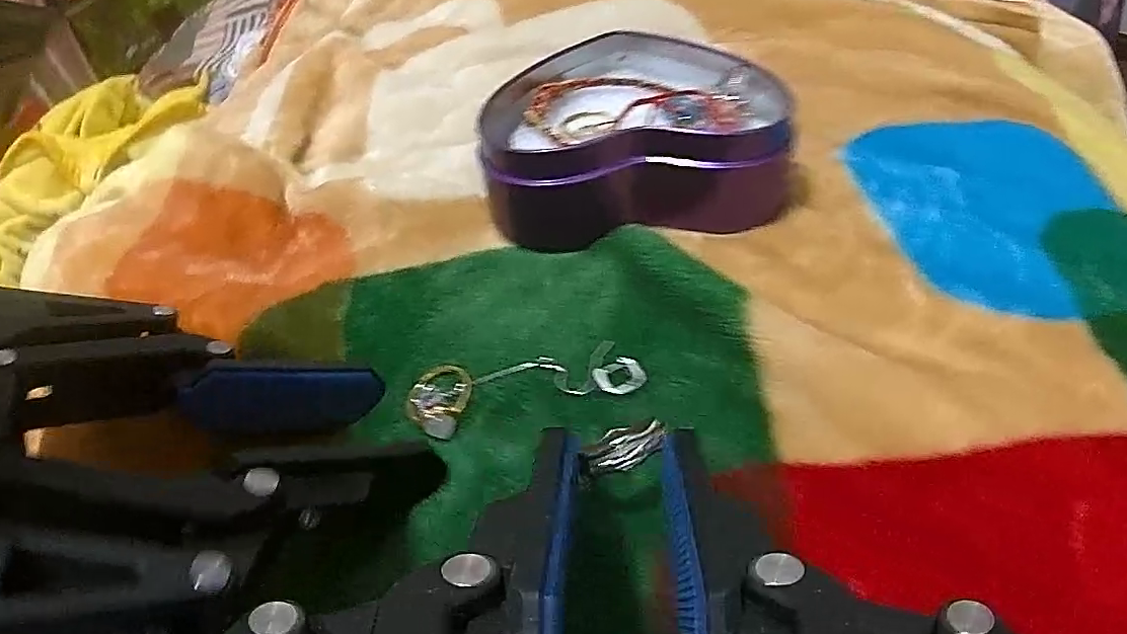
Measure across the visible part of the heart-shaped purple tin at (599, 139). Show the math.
True span ≈ 9.3 cm
Endpoints: (480, 153), (790, 119)
Span in the image = √((790 - 480)² + (153 - 119)²) = 312 px
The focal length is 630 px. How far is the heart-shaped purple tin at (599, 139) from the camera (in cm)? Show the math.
Distance from the camera = focal length × true span / span in the image = 630 × 9.3 / 312 = 18.8 cm
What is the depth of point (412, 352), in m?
0.17
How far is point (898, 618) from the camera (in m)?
0.07
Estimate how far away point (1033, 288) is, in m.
0.15
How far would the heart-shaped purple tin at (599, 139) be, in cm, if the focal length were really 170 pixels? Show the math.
Distance from the camera = focal length × true span / span in the image = 170 × 9.3 / 312 = 5.1 cm
